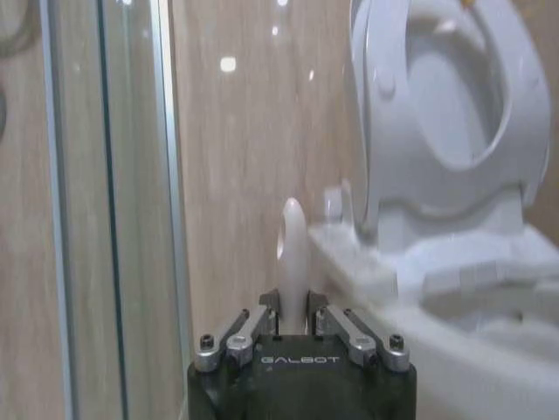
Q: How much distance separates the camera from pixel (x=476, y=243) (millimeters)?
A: Its depth is about 526 mm.
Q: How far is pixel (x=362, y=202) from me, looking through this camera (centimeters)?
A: It's roughly 54.1 cm from the lens.
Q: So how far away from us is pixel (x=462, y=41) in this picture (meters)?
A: Estimated at 0.627 m.
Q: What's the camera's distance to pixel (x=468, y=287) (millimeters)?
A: I'd estimate 491 mm.
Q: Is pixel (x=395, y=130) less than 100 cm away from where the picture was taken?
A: yes
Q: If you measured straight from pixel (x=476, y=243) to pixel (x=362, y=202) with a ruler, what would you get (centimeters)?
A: About 21.9 cm.
